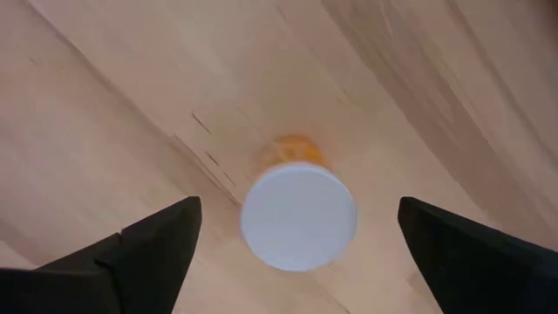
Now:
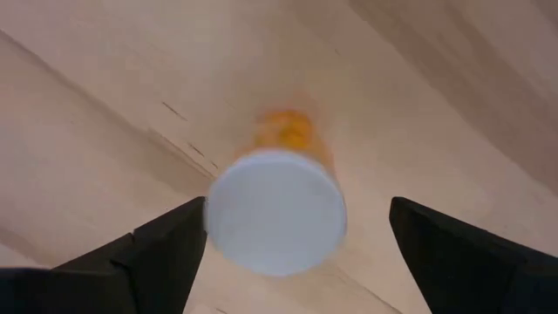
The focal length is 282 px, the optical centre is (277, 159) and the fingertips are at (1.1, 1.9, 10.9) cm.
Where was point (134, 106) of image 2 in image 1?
[164, 113]
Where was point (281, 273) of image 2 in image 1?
[296, 269]
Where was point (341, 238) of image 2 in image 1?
[349, 242]
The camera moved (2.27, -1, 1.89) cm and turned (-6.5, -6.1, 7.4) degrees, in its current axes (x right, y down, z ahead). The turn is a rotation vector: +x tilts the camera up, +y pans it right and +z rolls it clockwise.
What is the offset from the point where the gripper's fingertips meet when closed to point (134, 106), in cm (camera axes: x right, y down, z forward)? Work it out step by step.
In image 1: (164, 113)
Lens distortion: small
Without the rotation = (164, 113) rotated by (6.5, 6.1, -7.4) degrees = (189, 95)
Parallax in x = 189 - 134 = 55 px
Pixels from centre = 189 - 277 = -88 px
Depth = (focal length * move right - pixels from centre * move ahead) / parallax = (282 * 2.27 - (-88) * 1.89) / 55 = (640.14 - (-166.32)) / 55 = 806.46 / 55 = 14.7 cm
Right of the camera = (x - centre x) * depth / focal length = (134 - 277) * 14.7 / 282 = -7.5 cm
Down from the camera = (y - centre y) * depth / focal length = (106 - 159) * 14.7 / 282 = -2.8 cm
Offset = (right, down, depth) - fingertips = (-7.5, -2.8, 14.7) - (1.1, 1.9, 10.9) = (-8.6, -4.7, 3.8) cm
Between the fingers? no
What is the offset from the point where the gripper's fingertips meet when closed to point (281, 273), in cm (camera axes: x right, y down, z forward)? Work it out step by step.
In image 1: (296, 269)
Lens distortion: small
Without the rotation = (296, 269) rotated by (6.5, 6.1, -7.4) degrees = (337, 230)
Parallax in x = 337 - 281 = 56 px
Pixels from centre = 337 - 277 = 60 px
Depth = (focal length * move right - pixels from centre * move ahead) / parallax = (282 * 2.27 - 60 * 1.89) / 56 = (640.14 - 113.4) / 56 = 526.74 / 56 = 9.4 cm
Right of the camera = (x - centre x) * depth / focal length = (281 - 277) * 9.4 / 282 = 0.1 cm
Down from the camera = (y - centre y) * depth / focal length = (273 - 159) * 9.4 / 282 = 3.8 cm
Offset = (right, down, depth) - fingertips = (0.1, 3.8, 9.4) - (1.1, 1.9, 10.9) = (-1.0, 1.9, -1.5) cm
Between the fingers? maybe
